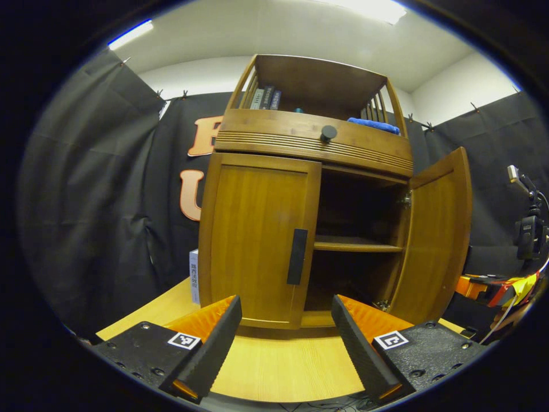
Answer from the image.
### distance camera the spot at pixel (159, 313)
0.447 metres

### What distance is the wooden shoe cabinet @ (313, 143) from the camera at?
0.420 metres

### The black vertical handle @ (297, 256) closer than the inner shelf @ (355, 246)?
Yep

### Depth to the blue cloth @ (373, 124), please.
0.444 metres

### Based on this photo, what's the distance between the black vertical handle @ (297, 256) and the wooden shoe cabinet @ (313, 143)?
0.305 metres

